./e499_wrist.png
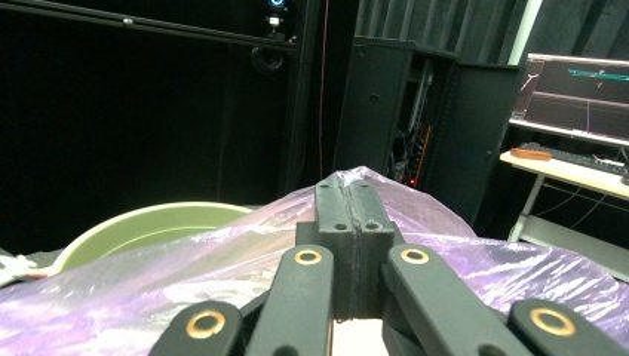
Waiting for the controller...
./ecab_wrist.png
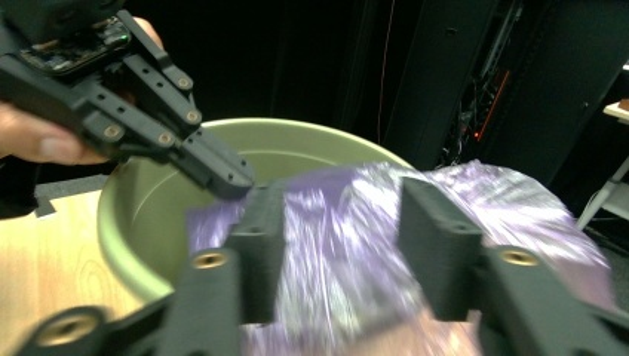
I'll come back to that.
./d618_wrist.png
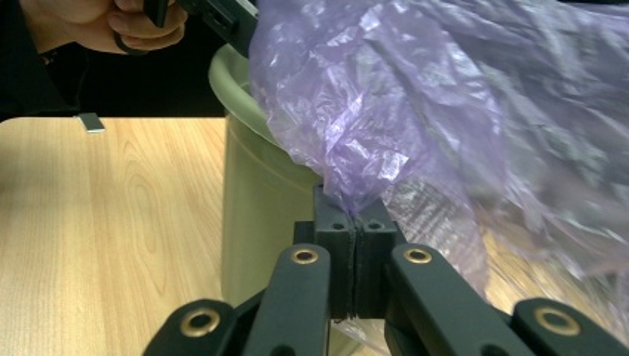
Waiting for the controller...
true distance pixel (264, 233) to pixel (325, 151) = 0.11m
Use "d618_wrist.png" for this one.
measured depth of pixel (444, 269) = 0.06m
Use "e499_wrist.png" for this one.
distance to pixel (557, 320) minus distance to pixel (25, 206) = -1.01m
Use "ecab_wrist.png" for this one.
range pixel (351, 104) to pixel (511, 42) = 0.97m
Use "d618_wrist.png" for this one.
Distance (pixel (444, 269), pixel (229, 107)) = 0.12m
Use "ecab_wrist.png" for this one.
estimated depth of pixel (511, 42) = 1.73m
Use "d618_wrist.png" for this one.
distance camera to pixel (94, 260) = 0.28m
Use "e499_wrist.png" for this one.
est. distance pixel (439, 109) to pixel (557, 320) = 2.11m
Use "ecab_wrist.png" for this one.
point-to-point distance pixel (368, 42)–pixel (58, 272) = 1.43m
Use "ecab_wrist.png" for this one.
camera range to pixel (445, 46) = 1.42m
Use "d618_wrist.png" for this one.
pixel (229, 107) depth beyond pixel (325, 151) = 0.06m
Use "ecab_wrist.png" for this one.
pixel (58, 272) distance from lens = 0.35m
